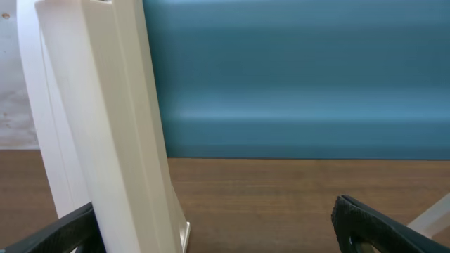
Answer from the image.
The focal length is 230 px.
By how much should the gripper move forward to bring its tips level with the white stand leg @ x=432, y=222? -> About 0.09 metres
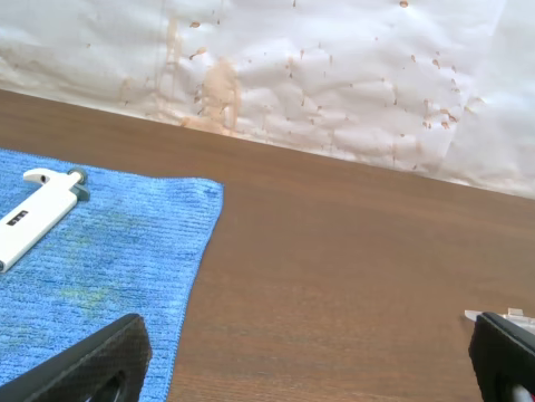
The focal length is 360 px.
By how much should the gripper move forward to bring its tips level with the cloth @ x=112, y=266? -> About 0.17 metres
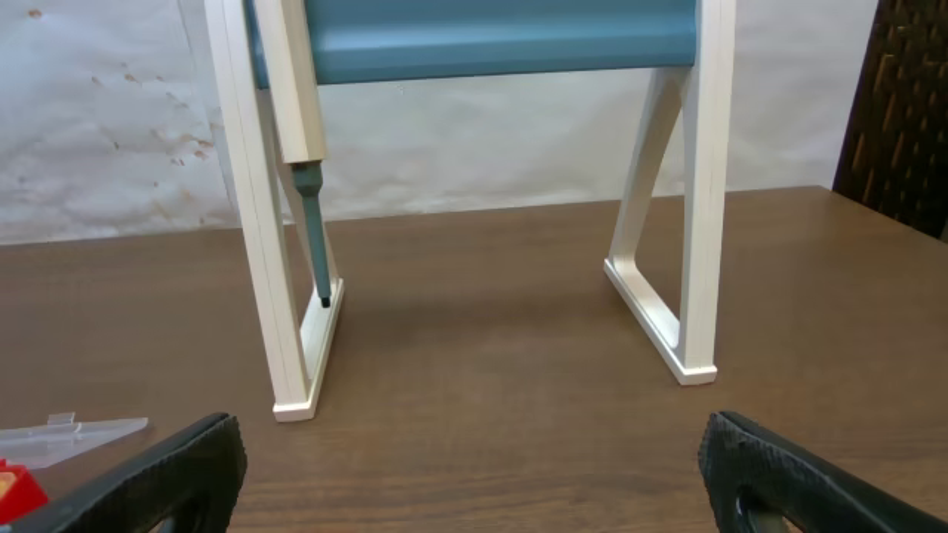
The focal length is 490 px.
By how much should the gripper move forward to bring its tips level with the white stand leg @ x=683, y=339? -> About 0.21 metres
